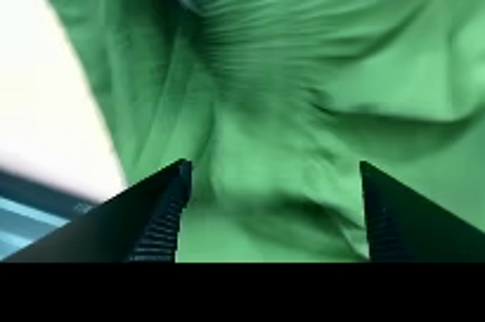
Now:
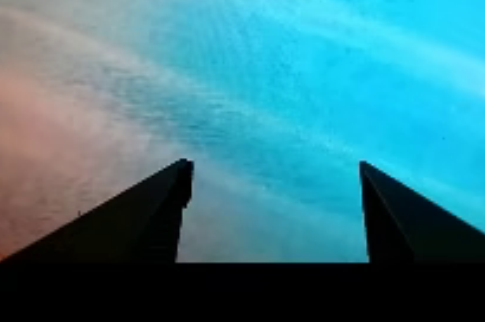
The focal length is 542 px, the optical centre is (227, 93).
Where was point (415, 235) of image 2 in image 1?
on the gripper
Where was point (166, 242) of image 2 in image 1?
on the gripper
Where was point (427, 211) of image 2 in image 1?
on the gripper
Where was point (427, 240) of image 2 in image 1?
on the gripper
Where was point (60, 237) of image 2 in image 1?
on the gripper
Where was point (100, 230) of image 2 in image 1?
on the gripper
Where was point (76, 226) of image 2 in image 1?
on the gripper
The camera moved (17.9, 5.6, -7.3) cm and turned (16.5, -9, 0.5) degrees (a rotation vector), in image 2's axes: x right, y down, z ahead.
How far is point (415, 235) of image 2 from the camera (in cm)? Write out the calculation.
Same point in image 1: it moves with the camera, so can't triangulate
Estimated depth ≈ 11.7 cm
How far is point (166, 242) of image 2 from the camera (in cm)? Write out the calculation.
Same point in image 1: it moves with the camera, so can't triangulate
Estimated depth ≈ 14.5 cm
